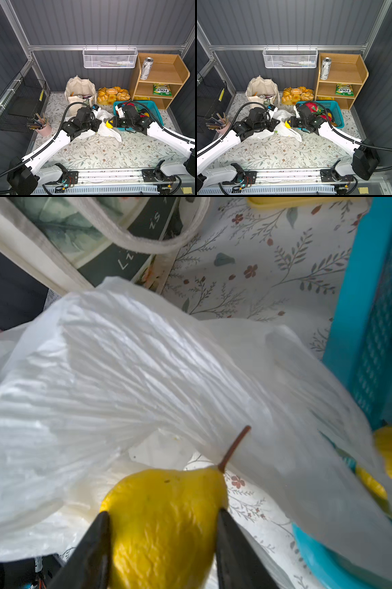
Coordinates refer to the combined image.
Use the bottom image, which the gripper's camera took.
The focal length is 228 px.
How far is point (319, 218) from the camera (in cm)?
24.9
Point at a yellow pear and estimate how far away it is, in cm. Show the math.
Pixel: (161, 548)
Endpoints: (108, 493), (216, 523)
Apparent size = sqrt((216 - 108)^2 + (523 - 493)^2) = 112 px
Real size: about 4.1 cm
Depth = focal length * real size / apparent size = 228 * 4.1 / 112 = 8.3 cm
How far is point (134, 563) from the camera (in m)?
0.07
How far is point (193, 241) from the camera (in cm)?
34.1
